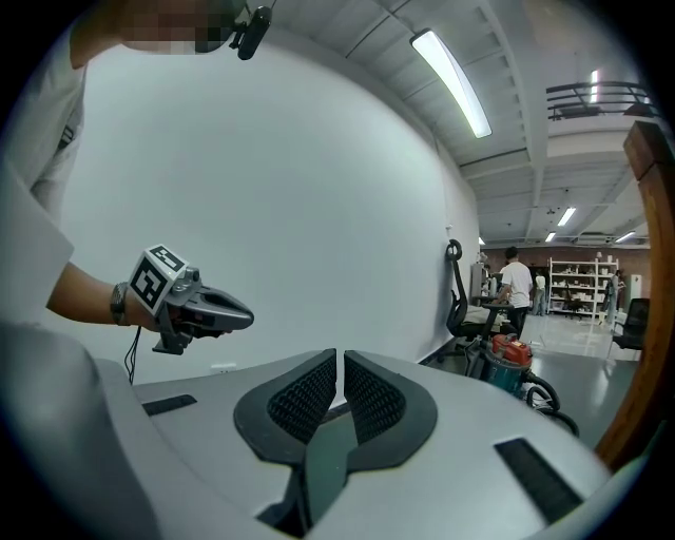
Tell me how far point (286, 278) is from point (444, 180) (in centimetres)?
194.8

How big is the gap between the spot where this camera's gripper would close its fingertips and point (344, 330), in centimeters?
65.9

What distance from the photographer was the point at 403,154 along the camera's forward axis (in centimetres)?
99.8

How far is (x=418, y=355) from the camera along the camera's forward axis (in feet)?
3.786

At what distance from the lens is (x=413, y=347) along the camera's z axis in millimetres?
1100

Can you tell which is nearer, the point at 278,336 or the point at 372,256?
the point at 278,336

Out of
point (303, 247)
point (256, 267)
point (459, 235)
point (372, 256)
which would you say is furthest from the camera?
point (459, 235)

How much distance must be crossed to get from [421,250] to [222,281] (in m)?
1.201

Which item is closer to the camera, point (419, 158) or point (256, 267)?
point (256, 267)

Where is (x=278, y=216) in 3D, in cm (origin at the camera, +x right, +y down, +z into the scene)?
(-21.9, -19.9, 54.9)

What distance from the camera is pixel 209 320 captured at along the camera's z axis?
0.608 feet

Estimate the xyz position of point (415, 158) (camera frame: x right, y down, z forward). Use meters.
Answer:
(0.641, -0.938, 1.096)

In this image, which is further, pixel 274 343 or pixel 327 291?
pixel 327 291

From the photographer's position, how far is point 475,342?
0.821 meters

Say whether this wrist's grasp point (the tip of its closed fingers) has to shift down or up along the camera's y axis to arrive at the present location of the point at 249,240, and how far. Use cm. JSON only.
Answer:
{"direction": "up", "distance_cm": 15.4}

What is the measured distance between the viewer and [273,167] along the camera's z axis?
525mm

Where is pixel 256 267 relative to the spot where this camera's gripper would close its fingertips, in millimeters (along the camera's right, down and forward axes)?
(-274, -64, 406)

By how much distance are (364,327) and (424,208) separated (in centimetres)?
103.1

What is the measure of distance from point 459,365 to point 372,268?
1377mm

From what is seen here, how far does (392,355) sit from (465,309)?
72.1cm

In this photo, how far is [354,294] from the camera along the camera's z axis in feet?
2.468

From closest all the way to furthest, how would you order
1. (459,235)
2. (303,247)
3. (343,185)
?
(303,247) → (343,185) → (459,235)

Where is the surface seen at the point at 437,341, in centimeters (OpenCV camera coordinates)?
(98.3, 70.4, 136.1)

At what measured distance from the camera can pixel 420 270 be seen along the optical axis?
1095mm

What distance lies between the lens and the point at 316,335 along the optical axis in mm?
642

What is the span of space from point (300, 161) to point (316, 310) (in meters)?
0.629

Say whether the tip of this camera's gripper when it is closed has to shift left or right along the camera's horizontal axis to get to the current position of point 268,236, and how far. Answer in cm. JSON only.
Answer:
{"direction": "left", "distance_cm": 24.1}
